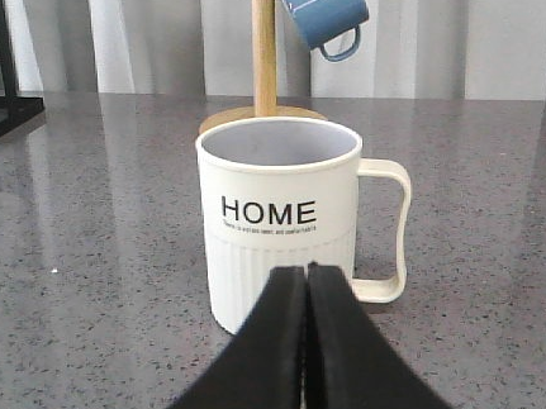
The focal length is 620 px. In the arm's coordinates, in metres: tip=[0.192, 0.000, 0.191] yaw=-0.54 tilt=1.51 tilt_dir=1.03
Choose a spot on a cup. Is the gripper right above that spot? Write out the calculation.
Cup: pixel (279, 232)
Spot straight below the gripper: below the picture
Error right in the picture ≈ -0.014 m
Error up in the picture ≈ 0.154 m
Picture right, in the arm's axes = (cos(yaw), sin(yaw)) = (cos(-0.54), sin(-0.54)) = (0.858, -0.514)
Picture up, in the arm's axes = (-sin(yaw), cos(yaw)) = (0.514, 0.858)
Move = error right × picture right + error up × picture up = -0.014 × (0.858, -0.514) + 0.154 × (0.514, 0.858) = (0.067, 0.139) m
New position = tip + move = (0.192, 0.000) + (0.067, 0.139) = (0.259, 0.139) m
Length of the move = √(0.067² + 0.139²) = 0.154 m
Lined up (within 0.02 m)? 0.154 ≥ 0.02, so no
